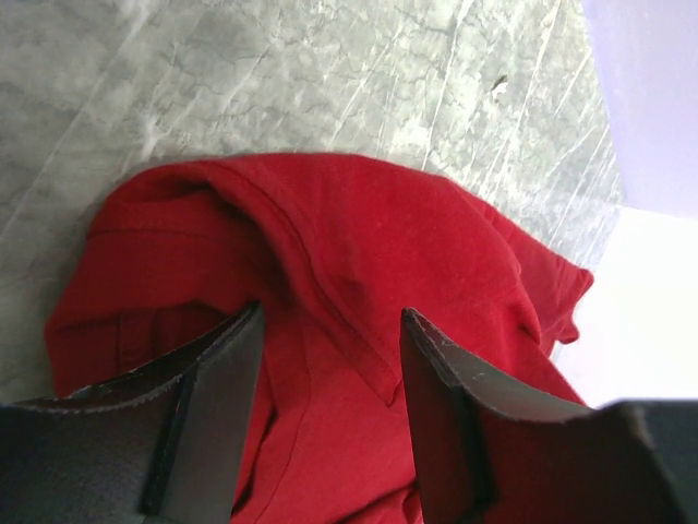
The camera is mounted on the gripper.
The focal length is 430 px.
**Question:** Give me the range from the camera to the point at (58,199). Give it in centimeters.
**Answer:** Approximately 9.6 cm.

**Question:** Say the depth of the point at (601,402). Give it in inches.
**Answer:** Approximately 28.1 in.

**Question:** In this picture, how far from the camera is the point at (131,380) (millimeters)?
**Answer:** Approximately 81 mm.

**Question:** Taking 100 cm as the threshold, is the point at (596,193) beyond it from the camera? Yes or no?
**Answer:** No.

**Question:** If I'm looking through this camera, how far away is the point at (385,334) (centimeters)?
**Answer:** Approximately 17.3 cm.

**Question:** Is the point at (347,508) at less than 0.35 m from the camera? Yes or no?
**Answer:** Yes.

